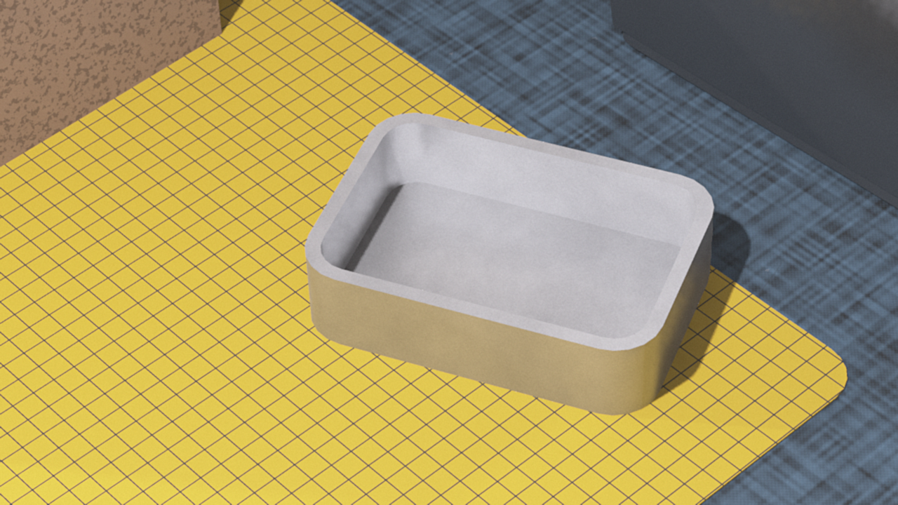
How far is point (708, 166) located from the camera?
1.035m

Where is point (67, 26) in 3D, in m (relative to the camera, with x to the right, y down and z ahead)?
(-0.149, -0.088, 1.030)

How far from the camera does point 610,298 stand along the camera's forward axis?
98.0cm

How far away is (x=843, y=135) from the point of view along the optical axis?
39.65 inches

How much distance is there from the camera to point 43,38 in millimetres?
1024

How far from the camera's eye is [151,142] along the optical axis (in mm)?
1052

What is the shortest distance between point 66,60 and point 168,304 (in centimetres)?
11.8

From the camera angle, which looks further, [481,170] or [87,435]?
[481,170]

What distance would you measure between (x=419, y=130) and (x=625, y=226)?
8.7 cm

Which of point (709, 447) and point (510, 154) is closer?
point (709, 447)

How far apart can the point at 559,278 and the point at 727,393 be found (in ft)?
0.268

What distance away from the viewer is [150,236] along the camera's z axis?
101.4 centimetres

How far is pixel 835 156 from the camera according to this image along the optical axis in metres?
1.021

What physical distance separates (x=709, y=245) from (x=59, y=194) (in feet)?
0.841

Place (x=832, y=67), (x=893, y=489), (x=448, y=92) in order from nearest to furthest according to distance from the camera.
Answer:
(x=893, y=489) → (x=832, y=67) → (x=448, y=92)

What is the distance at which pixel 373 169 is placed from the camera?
0.998 m

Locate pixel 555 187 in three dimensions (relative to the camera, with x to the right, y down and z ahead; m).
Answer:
(0.040, -0.025, 1.002)
